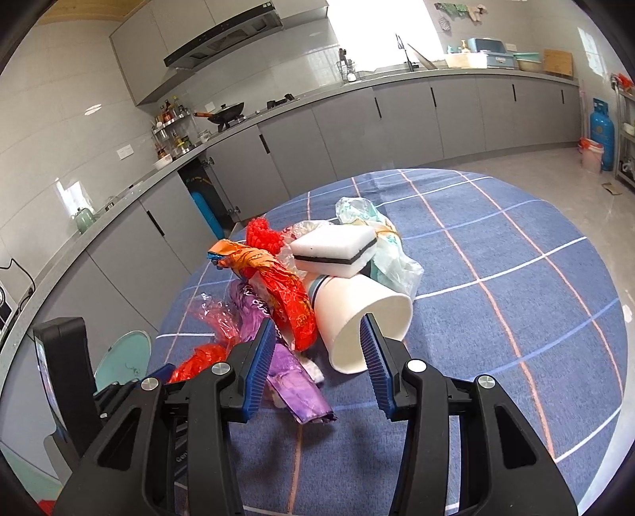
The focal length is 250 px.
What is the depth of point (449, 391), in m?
0.066
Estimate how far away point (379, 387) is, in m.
0.077
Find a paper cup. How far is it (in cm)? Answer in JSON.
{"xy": [340, 301], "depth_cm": 16.9}
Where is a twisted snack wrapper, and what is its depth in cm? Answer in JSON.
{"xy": [292, 307], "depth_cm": 18.1}
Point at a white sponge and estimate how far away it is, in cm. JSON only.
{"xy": [333, 249], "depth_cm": 19.0}
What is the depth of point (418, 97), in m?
1.282
